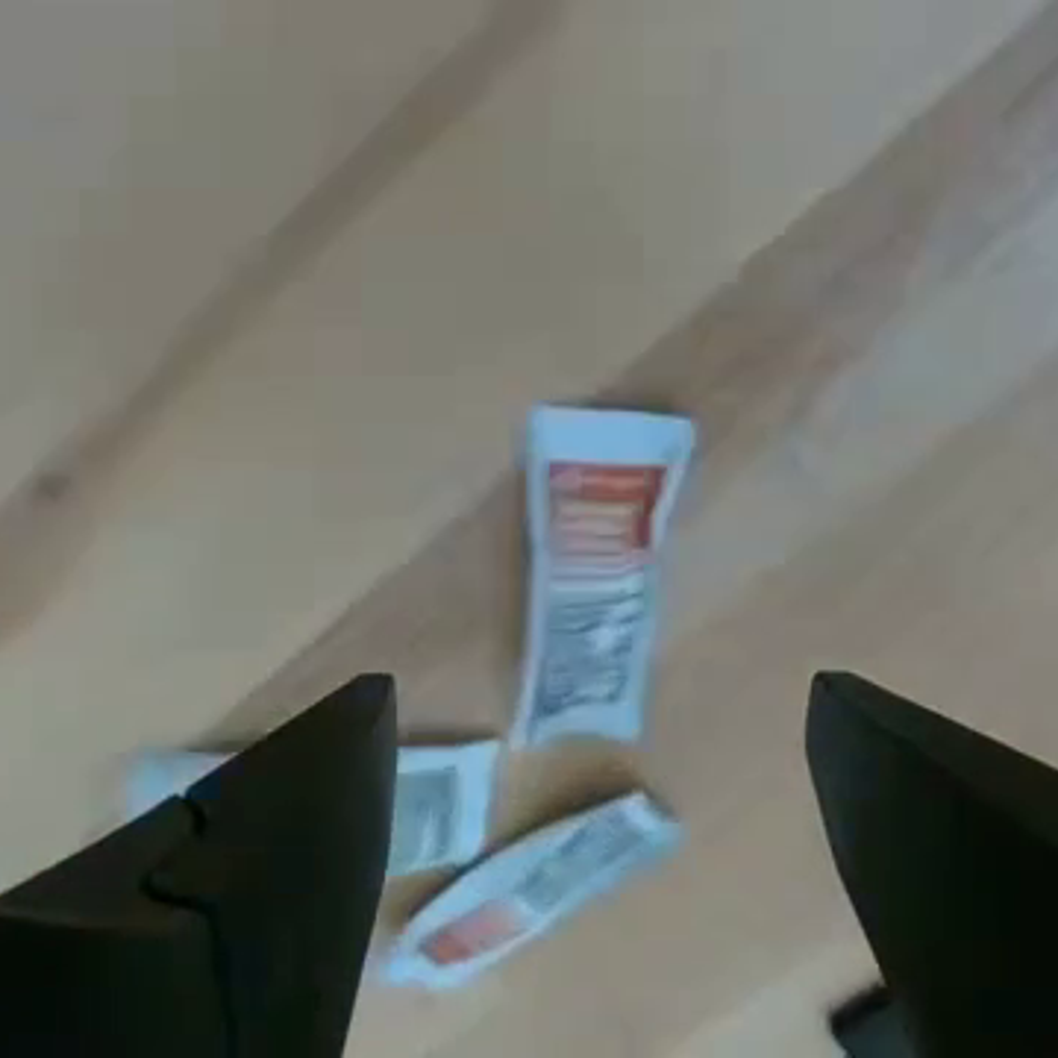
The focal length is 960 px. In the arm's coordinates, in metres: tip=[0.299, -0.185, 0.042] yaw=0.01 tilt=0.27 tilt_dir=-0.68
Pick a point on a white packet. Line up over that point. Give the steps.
White packet: pixel (609, 456)
Where the gripper would land: (524, 541)
Error right in the image ≈ 0.013 m
Error up in the image ≈ 0.012 m
Image right, in the arm's axes = (cos(yaw), sin(yaw)) = (cos(0.01), sin(0.01)) = (1.000, 0.010)
Image up, in the arm's axes = (-sin(yaw), cos(yaw)) = (-0.010, 1.000)
Move = error right × image right + error up × image up = 0.013 × (1.000, 0.010) + 0.012 × (-0.010, 1.000) = (0.013, 0.012) m
Target = tip + move = (0.299, -0.185) + (0.013, 0.012) = (0.312, -0.173) m
Distance to move = √(0.013² + 0.012²) = 0.018 m
Already lined up (within 0.02 m)? 0.018 < 0.02, so yes
